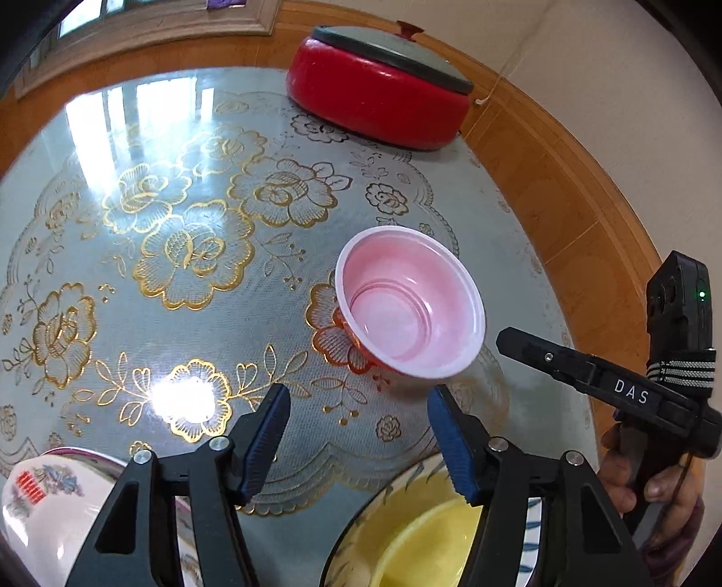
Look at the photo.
The camera is separated from the yellow plastic bowl at (429, 547) by 119 millimetres.
The camera is separated from the spot at (381, 205) by 307 millimetres.
The camera is separated from the spot at (428, 156) by 413 millimetres.
The camera is separated from the spot at (456, 268) by 220 millimetres.
The camera is separated from the spot at (451, 497) by 142 millimetres.
The camera is separated from the spot at (461, 431) by 84 millimetres.
From the viewpoint of this photo, the spot at (492, 472) is 66 millimetres away.
Going straight from the spot at (428, 156) to the spot at (381, 205) covers 202 millimetres.
